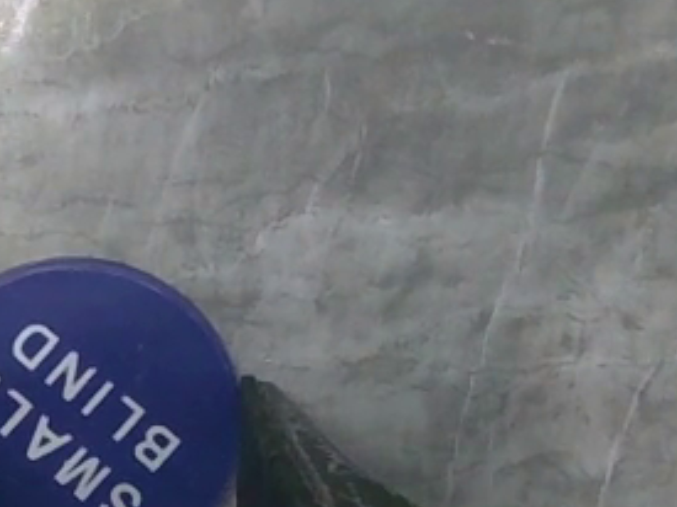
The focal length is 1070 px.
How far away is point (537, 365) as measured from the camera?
16.2 cm

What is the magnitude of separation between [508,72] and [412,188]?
20 mm

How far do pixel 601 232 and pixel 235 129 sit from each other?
5.4 centimetres

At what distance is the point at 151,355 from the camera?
14.3 centimetres

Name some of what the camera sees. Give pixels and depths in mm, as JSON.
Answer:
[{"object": "table", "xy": [606, 47], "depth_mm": 156}, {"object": "blue disc", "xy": [77, 419], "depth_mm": 142}]

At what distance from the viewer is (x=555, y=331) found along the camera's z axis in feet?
0.529

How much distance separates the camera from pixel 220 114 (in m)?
0.146

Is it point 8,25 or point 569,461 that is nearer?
point 8,25

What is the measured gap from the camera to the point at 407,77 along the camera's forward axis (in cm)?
15.1

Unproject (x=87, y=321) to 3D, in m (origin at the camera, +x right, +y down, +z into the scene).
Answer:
(-0.034, 0.009, 0.141)

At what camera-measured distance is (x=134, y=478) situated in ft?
0.475

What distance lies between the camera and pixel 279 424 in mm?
122

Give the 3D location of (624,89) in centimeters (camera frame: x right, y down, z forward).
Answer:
(3.8, -2.2, 15.7)

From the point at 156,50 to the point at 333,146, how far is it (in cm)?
2.8

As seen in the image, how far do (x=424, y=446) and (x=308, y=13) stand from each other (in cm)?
6.4

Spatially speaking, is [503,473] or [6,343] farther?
[503,473]

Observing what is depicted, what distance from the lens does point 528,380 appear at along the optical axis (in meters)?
0.162

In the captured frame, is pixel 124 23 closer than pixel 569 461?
Yes
